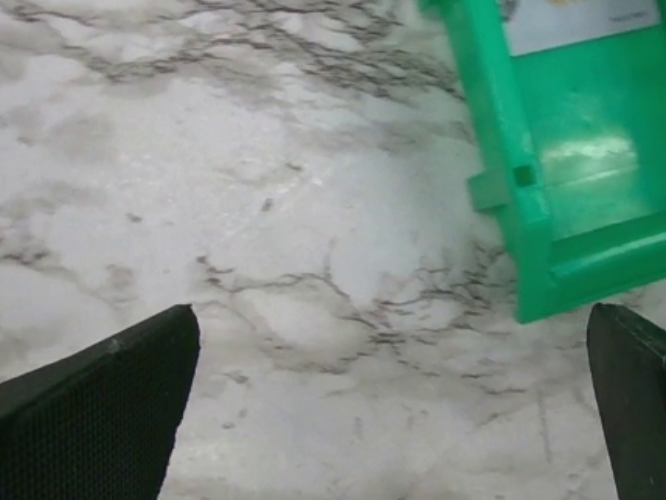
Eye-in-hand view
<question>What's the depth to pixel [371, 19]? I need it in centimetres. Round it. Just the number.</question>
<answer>29</answer>
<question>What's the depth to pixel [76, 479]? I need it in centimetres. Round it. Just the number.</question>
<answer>10</answer>
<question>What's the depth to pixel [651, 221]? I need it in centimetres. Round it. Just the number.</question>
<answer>27</answer>
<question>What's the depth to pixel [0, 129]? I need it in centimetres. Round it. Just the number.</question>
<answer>30</answer>
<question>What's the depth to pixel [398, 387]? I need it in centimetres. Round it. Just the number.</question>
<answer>29</answer>
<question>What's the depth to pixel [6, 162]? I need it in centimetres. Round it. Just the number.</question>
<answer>30</answer>
